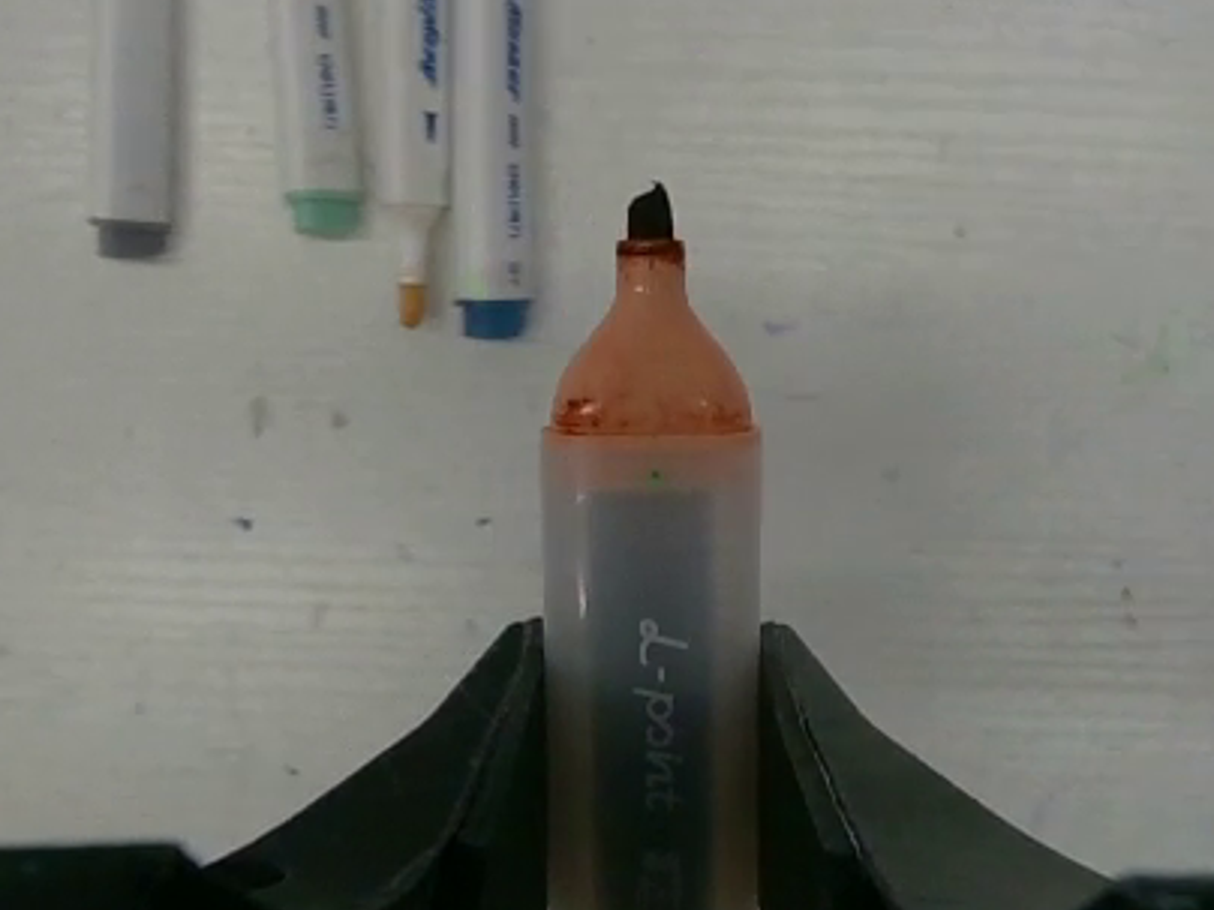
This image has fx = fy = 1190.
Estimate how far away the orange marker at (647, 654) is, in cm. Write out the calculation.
True size ≈ 2.2 cm
Edges: (548, 654), (755, 654)
Apparent size = 755 − 548 = 207 px
Depth = focal length × true size ÷ apparent size = 1190 × 2.2 ÷ 207 = 12.6 cm
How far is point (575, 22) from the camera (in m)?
0.20
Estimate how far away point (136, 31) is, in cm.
19.9
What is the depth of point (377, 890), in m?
0.07
